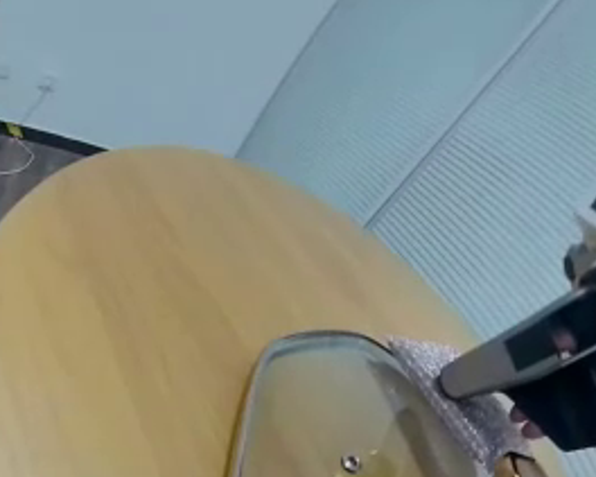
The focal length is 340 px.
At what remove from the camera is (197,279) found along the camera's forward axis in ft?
0.691

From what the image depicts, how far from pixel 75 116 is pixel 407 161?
1.698 m

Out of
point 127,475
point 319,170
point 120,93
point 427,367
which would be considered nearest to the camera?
point 127,475

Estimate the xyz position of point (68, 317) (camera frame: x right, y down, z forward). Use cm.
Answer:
(-9.8, 2.8, 12.5)

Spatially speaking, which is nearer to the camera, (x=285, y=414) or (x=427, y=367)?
(x=285, y=414)

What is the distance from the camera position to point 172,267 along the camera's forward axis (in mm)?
205

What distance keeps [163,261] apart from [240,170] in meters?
0.323

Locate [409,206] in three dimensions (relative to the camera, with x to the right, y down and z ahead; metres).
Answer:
(0.357, -0.110, 1.156)

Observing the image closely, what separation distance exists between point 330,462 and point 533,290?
2.903ft

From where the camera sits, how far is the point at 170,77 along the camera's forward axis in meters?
1.840

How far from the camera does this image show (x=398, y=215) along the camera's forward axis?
3.850 feet

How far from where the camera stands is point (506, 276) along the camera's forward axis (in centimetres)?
87.2

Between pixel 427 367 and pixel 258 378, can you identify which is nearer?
pixel 258 378

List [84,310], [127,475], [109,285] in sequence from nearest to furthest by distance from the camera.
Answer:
[127,475] < [84,310] < [109,285]

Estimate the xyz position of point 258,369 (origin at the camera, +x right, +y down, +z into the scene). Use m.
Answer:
(-0.019, 0.066, 0.166)

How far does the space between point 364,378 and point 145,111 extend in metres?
2.051

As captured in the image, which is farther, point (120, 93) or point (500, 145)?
point (120, 93)

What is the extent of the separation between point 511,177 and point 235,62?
1511mm

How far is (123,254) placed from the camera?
18.5cm

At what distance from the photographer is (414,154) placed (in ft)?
3.967

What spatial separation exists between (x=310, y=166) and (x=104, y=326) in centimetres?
148.0

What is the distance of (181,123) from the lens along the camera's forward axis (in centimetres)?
197.0

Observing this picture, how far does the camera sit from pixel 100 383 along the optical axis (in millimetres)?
108
